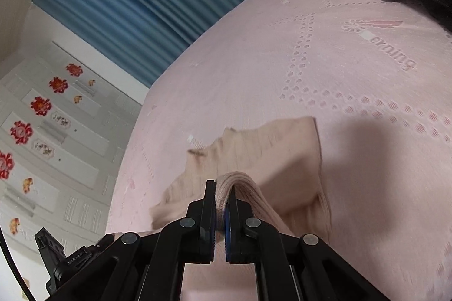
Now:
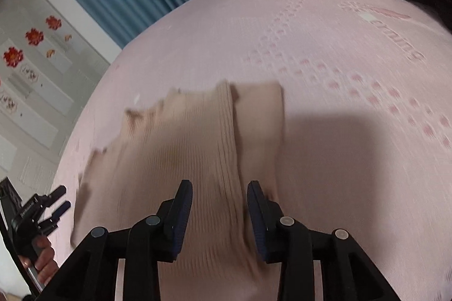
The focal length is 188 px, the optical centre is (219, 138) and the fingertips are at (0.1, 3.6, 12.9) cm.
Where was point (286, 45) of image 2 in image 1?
[309, 79]
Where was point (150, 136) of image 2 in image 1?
[218, 169]
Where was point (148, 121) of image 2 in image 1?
[211, 157]
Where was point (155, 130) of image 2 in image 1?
[220, 164]
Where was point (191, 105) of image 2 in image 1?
[248, 141]
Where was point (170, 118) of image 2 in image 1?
[232, 153]
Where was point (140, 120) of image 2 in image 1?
[204, 157]
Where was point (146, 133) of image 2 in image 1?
[212, 168]
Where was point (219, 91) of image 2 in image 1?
[269, 127]
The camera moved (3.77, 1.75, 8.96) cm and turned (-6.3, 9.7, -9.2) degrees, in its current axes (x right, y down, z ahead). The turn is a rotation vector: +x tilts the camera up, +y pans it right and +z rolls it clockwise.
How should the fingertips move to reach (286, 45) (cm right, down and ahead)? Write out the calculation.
Same point in image 1: (309, 79)
Lens distortion: too large to triangulate
Depth by eye: about 25.8 cm
Right of the camera: about 10.6 cm
Down from the camera: about -14.8 cm
Offset = (right, down, depth) - fingertips = (10.6, -14.8, 25.8) - (0.1, 3.6, 12.9) = (10.5, -18.4, 12.9) cm
Would closing now pinch that exact spot? no
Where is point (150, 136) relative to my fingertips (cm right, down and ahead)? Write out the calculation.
Same point in image 1: (218, 169)
Lens distortion: too large to triangulate
Depth by eye: about 28.7 cm
Right of the camera: about -11.2 cm
Down from the camera: about -0.3 cm
Offset = (right, down, depth) - fingertips = (-11.2, -0.3, 28.7) - (0.1, 3.6, 12.9) = (-11.3, -3.9, 15.8) cm
Would closing now pinch that exact spot? no
